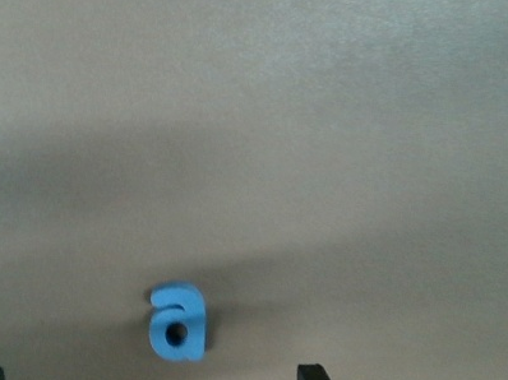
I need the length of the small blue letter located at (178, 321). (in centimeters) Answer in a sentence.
The longest visible dimension of the small blue letter located at (178, 321) is 3.4 centimeters.
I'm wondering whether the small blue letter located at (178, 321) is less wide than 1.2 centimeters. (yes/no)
no
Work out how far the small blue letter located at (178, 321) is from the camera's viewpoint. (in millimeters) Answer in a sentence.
Seen from the camera, the small blue letter located at (178, 321) lies at a depth of 209 millimeters.
